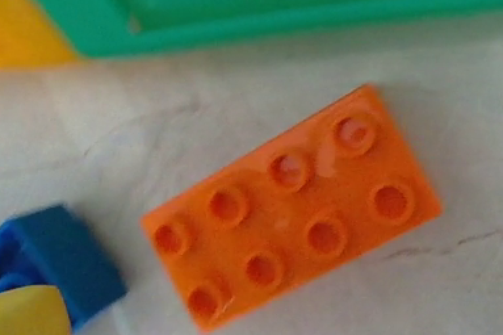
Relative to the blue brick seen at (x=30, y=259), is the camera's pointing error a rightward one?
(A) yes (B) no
A
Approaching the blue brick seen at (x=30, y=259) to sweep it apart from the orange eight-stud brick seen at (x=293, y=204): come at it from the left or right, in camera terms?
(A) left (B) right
B
